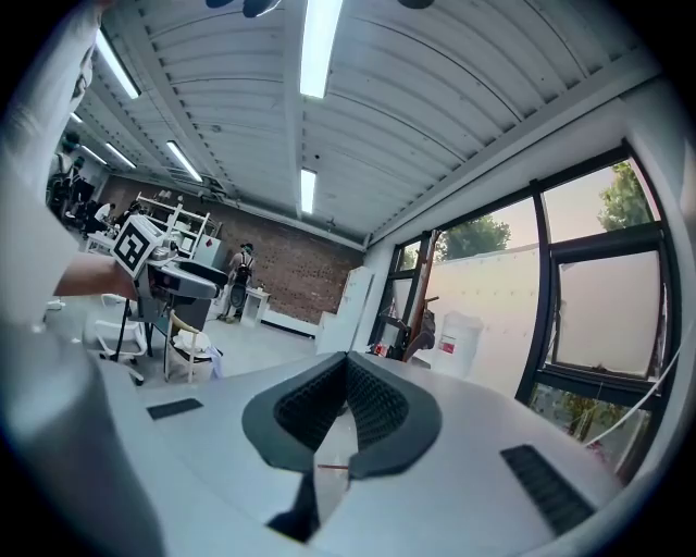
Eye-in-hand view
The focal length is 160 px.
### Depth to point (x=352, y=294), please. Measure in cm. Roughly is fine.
Approx. 321cm.

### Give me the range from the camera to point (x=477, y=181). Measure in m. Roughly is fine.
Approx. 1.29m.

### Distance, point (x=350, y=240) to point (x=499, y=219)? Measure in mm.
Approx. 3220mm.

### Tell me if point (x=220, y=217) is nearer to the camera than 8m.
Yep.

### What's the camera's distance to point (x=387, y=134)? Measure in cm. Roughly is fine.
Approx. 140cm.

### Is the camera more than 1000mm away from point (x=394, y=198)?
Yep.

